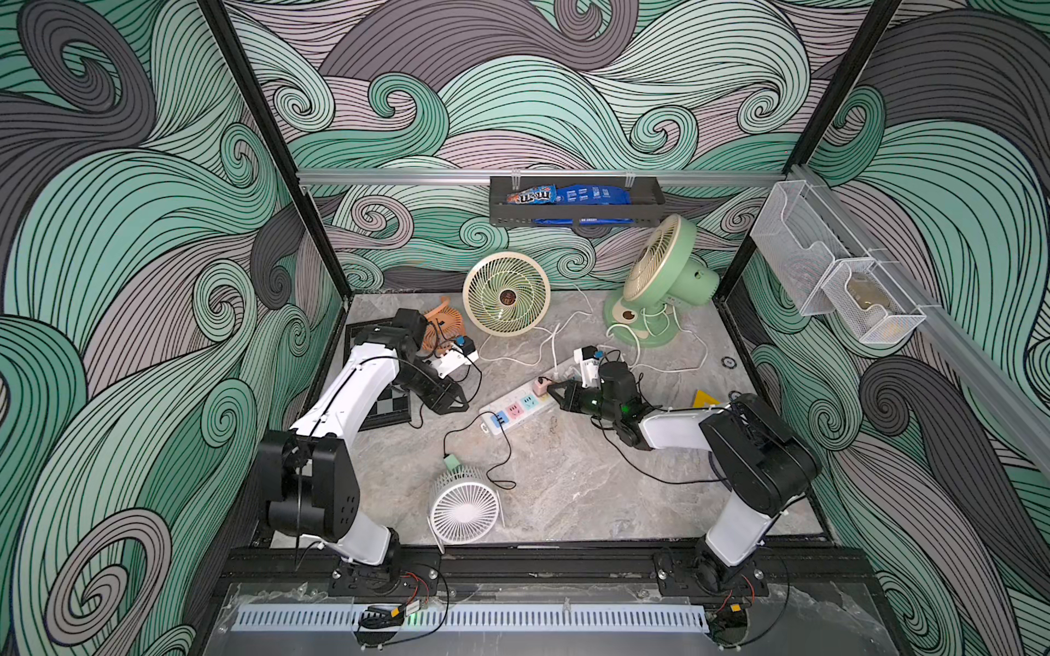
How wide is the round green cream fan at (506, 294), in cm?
22.6
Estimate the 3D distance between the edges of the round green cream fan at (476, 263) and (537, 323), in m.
0.228
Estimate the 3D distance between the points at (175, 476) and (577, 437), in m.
0.756
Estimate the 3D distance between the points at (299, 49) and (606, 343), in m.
0.957
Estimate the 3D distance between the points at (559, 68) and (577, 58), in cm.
4.0
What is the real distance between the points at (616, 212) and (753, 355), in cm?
60.2
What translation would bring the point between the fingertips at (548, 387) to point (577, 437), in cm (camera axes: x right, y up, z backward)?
7.0, -11.8, -0.8
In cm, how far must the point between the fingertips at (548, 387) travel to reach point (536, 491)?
22.5
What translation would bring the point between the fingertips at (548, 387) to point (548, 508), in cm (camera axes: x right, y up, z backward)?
-0.6, -23.7, 9.2
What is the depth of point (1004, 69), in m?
0.553
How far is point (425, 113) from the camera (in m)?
0.874
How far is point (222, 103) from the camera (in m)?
0.763
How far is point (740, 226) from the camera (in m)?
1.095
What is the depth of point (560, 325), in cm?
114.0
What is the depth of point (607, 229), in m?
1.116
